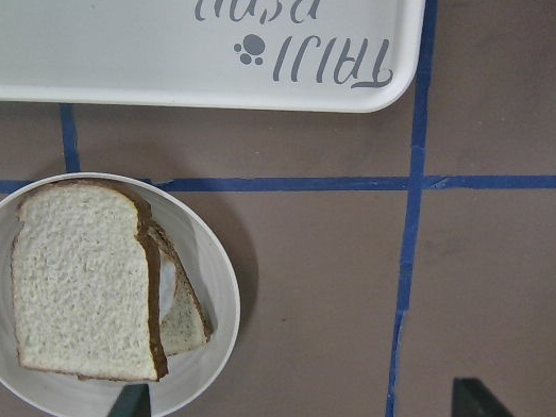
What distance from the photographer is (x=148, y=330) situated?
32.1 centimetres

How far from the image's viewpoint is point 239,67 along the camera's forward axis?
1.082ft

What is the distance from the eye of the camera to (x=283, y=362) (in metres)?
0.394

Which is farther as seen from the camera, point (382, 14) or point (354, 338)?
point (354, 338)

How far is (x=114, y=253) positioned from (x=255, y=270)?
10.5 cm

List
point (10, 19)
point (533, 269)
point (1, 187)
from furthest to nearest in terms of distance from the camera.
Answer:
point (533, 269), point (1, 187), point (10, 19)

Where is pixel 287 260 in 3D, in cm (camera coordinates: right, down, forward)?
(0.7, 3.9, 37.1)

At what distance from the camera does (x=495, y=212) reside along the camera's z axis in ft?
1.205

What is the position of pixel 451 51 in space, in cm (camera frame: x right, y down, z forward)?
(11.6, -10.5, 33.5)

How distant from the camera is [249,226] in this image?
1.191 feet

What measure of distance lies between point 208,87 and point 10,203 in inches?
6.06

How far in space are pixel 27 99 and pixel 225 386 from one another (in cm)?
26.1

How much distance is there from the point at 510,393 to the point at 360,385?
0.124 meters

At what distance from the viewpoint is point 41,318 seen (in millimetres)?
331

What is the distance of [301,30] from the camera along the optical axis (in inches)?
12.82

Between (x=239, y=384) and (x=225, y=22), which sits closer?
(x=225, y=22)

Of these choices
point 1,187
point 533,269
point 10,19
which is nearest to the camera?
point 10,19

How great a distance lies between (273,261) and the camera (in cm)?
37.1

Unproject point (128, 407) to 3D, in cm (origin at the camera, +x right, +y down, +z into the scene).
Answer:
(-3.9, 5.2, 12.7)

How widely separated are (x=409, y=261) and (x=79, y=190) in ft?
0.790

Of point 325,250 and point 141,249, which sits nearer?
point 141,249

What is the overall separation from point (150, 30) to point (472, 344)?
33.5 cm

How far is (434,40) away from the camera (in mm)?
333
